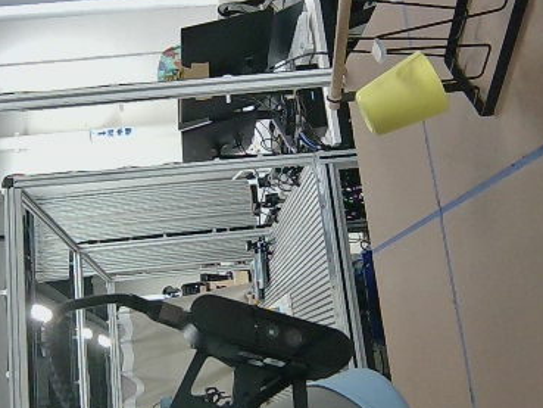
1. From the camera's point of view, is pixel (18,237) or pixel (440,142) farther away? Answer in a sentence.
From the camera's viewpoint, the farther of pixel (440,142) and pixel (18,237) is pixel (18,237).
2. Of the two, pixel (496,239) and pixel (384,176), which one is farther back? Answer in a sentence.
Measured from the camera, the farther of pixel (496,239) and pixel (384,176) is pixel (384,176).
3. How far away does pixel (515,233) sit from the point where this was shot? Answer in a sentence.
Pixel (515,233) has a depth from the camera of 80.9 cm.
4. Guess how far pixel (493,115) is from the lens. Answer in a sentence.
The distance between the camera and pixel (493,115) comes out to 83.0 cm.
